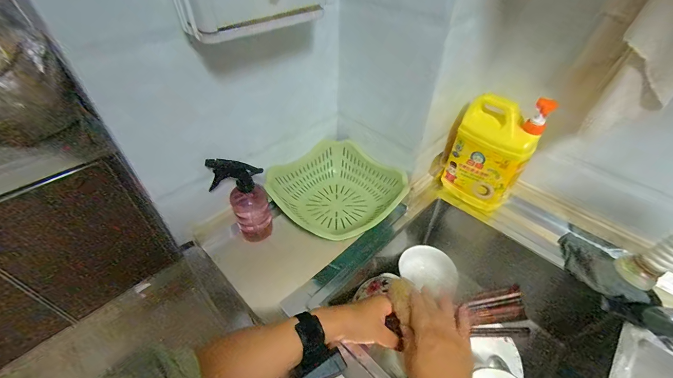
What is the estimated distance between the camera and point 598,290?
535 mm

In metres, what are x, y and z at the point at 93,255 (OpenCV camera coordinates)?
(-0.442, 0.121, 0.541)

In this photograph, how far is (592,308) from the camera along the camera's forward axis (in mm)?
535

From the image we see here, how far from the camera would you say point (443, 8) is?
1.629 ft

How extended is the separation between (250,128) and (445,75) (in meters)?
0.371

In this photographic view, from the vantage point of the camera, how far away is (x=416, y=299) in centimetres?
45.2

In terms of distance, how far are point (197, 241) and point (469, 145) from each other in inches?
23.34

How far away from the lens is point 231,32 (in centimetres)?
36.4

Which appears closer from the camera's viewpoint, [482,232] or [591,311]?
[591,311]

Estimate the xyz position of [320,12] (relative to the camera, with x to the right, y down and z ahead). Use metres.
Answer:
(-0.025, -0.268, 0.452)

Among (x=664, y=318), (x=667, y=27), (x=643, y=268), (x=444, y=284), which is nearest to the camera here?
(x=643, y=268)

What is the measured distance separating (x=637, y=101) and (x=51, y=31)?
834mm

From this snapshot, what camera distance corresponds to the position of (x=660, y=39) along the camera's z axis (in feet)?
1.312

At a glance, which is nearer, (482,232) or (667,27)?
(667,27)

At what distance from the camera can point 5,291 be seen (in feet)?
1.660

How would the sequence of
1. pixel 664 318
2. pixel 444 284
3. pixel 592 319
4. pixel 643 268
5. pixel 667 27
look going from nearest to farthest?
pixel 643 268
pixel 667 27
pixel 664 318
pixel 592 319
pixel 444 284

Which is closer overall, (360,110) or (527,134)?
(527,134)

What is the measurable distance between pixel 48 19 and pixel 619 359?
0.906 metres

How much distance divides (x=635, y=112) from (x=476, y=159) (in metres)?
0.243

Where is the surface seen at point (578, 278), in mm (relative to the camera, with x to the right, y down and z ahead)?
(458, 170, 562)

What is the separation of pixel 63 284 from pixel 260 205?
0.373 m

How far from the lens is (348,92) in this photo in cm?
66.4

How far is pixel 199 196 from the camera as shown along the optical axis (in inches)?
23.24
